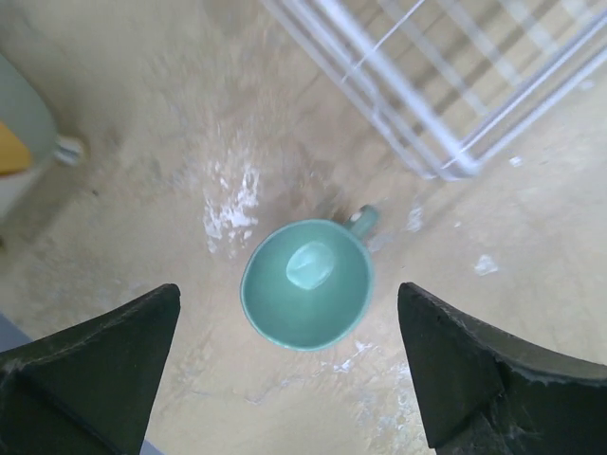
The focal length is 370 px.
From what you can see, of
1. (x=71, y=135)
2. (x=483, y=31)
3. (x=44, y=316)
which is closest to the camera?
(x=483, y=31)

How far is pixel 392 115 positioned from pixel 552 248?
0.167 meters

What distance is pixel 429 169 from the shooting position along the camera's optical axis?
288 millimetres

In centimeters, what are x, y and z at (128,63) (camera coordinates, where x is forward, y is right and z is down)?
(29.2, -14.4, -13.4)

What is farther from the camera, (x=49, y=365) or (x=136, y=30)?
(x=136, y=30)

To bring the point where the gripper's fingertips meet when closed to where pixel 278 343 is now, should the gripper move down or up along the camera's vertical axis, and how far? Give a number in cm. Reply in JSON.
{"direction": "down", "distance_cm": 5.4}

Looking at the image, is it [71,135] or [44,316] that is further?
[44,316]

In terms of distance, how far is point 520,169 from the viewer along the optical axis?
28.3 cm

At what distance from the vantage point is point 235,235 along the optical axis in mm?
310

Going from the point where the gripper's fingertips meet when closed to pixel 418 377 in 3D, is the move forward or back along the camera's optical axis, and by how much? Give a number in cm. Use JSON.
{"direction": "back", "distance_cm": 2.6}

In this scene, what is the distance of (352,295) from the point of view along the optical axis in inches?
10.49

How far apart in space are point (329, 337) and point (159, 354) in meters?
0.149

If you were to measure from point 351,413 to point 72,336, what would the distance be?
294 millimetres

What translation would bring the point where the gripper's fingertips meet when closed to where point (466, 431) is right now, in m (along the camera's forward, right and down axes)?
(-0.061, 0.046, 0.023)

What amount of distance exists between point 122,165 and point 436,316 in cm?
28.9

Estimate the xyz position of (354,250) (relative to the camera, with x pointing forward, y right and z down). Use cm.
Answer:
(25.3, 3.1, 1.4)

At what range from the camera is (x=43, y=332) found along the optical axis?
0.342 m

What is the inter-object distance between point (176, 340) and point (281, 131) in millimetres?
207

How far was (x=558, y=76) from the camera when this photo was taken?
26.9 centimetres

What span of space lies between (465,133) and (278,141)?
14.5 centimetres

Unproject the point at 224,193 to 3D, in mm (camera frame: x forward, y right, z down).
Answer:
(305, -69, -30)

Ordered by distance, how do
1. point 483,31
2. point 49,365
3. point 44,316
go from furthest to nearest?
point 44,316 → point 483,31 → point 49,365

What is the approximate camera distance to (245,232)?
0.309m

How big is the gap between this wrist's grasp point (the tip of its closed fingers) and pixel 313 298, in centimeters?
15.5

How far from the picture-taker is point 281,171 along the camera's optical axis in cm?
29.8

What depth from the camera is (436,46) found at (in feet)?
0.893

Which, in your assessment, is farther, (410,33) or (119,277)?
(119,277)
